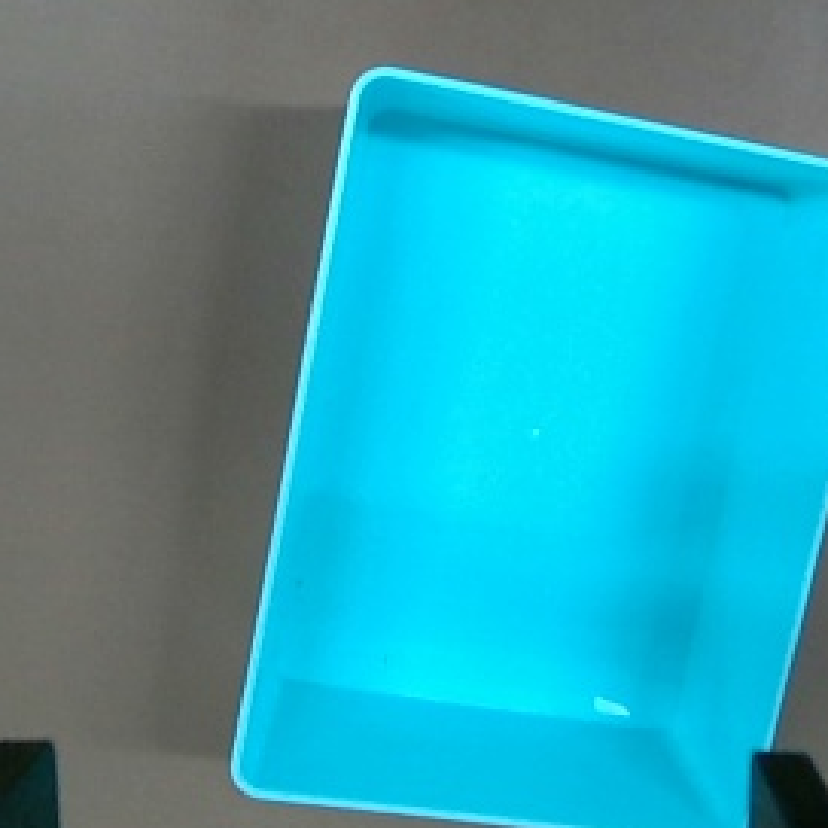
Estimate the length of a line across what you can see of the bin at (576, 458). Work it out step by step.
True size ≈ 26.2 cm
Edges: (292, 426), (824, 532)
Apparent size = √((824 - 292)² + (532 - 426)²) = 542 px
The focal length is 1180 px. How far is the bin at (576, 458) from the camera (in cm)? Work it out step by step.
Distance from the camera = focal length × true size / apparent size = 1180 × 26.2 / 542 = 57.0 cm
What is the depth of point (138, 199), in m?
0.571
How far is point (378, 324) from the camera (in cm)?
59.2
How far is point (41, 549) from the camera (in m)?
0.589
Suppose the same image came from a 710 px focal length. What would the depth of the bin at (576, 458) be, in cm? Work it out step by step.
Distance from the camera = focal length × true size / apparent size = 710 × 26.2 / 542 = 34.3 cm
